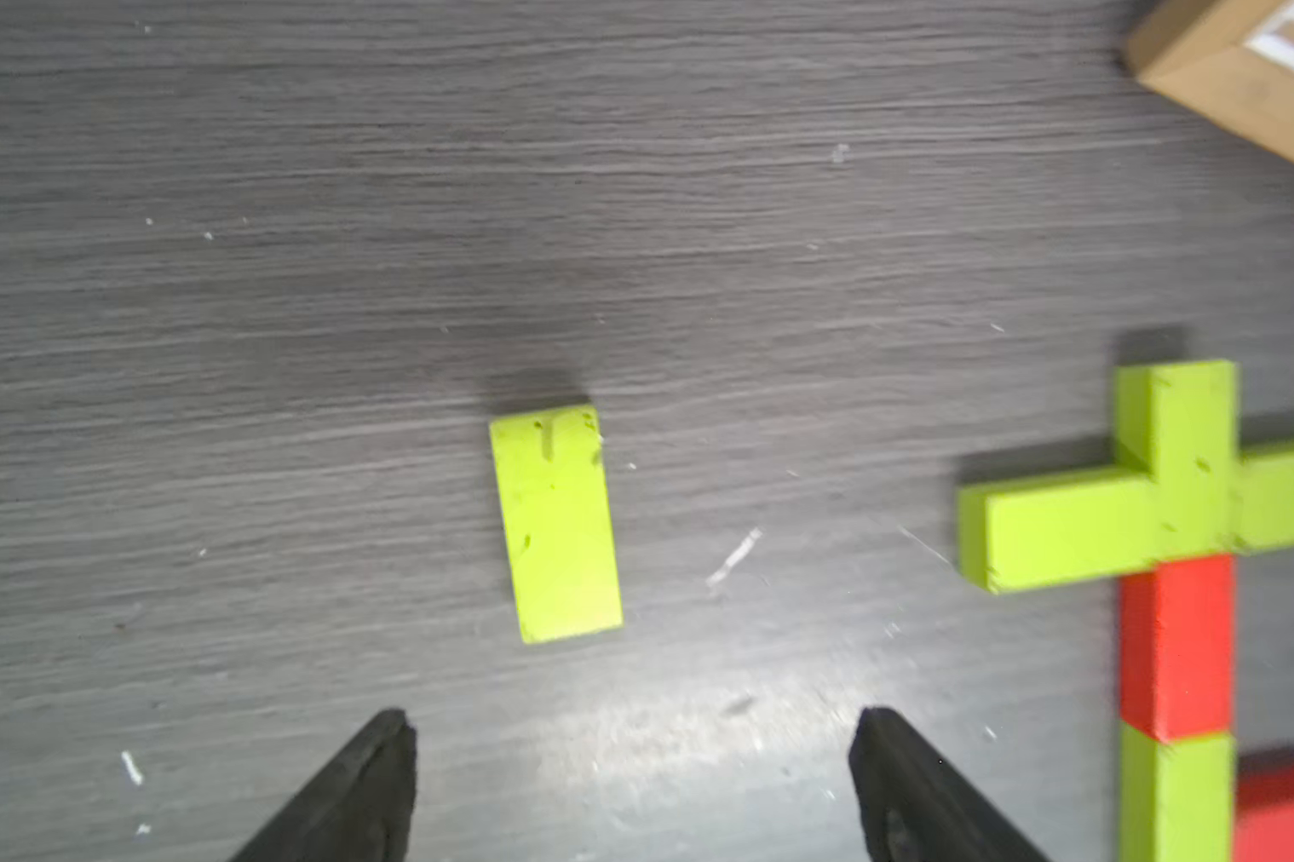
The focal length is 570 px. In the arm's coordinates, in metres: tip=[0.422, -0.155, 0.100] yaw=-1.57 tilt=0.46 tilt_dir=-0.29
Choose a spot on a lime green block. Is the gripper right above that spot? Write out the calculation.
Lime green block: at (549, 445)
Going straight down, the gripper lands at: (590, 606)
Offset right in the image ~ -0.011 m
Offset up in the image ~ 0.043 m
Image right, in the arm's axes = (cos(yaw), sin(yaw)) = (cos(-1.57), sin(-1.57)) = (0.001, -1.000)
Image up, in the arm's axes = (-sin(yaw), cos(yaw)) = (1.000, 0.001)
Move = offset right * image right + offset up * image up = -0.011 * (0.001, -1.000) + 0.043 * (1.000, 0.001) = (0.043, 0.011) m
Target = tip + move = (0.422, -0.155) + (0.043, 0.011) = (0.465, -0.144) m
Distance to move = sqrt(0.043**2 + 0.011**2) = 0.044 m
Lined up (within 0.02 m)? 0.044 >= 0.02, so no
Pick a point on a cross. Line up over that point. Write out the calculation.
Cross: at (1151, 522)
Going straight down, the gripper lands at: (590, 606)
Offset right in the image ~ 0.180 m
Offset up in the image ~ 0.018 m
Image right, in the arm's axes = (cos(yaw), sin(yaw)) = (cos(-1.57), sin(-1.57)) = (0.001, -1.000)
Image up, in the arm's axes = (-sin(yaw), cos(yaw)) = (1.000, 0.001)
Move = offset right * image right + offset up * image up = 0.180 * (0.001, -1.000) + 0.018 * (1.000, 0.001) = (0.018, -0.180) m
Target = tip + move = (0.422, -0.155) + (0.018, -0.180) = (0.440, -0.335) m
Distance to move = sqrt(0.018**2 + (-0.180)**2) = 0.181 m
Lined up before moving (within 0.02 m)? 0.181 >= 0.02, so no
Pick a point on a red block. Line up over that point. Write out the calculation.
Red block: at (1174, 600)
Going straight down, the gripper lands at: (590, 606)
Offset right in the image ~ 0.193 m
Offset up in the image ~ -0.008 m
Image right, in the arm's axes = (cos(yaw), sin(yaw)) = (cos(-1.57), sin(-1.57)) = (0.001, -1.000)
Image up, in the arm's axes = (-sin(yaw), cos(yaw)) = (1.000, 0.001)
Move = offset right * image right + offset up * image up = 0.193 * (0.001, -1.000) + (-0.008) * (1.000, 0.001) = (-0.008, -0.193) m
Target = tip + move = (0.422, -0.155) + (-0.008, -0.193) = (0.414, -0.348) m
Distance to move = sqrt((-0.008)**2 + (-0.193)**2) = 0.193 m
Lined up before moving (within 0.02 m)? 0.193 >= 0.02, so no
